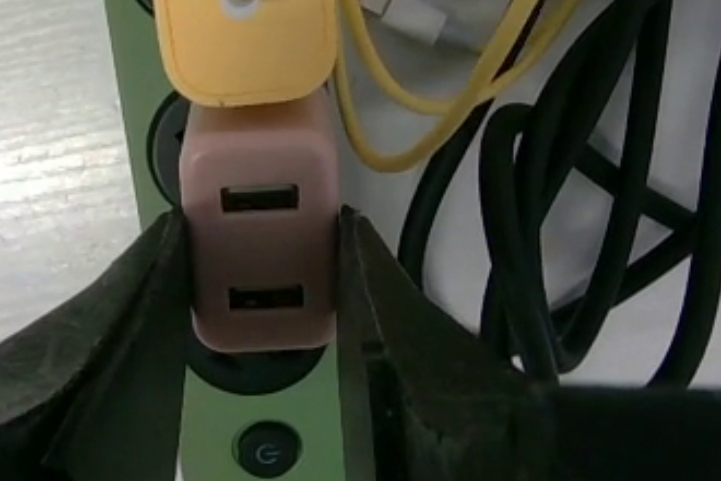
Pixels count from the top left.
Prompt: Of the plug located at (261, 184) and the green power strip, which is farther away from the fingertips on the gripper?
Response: the green power strip

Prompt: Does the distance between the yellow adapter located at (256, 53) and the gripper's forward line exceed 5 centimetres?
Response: no

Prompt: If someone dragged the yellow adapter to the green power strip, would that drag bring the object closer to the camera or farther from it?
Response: farther

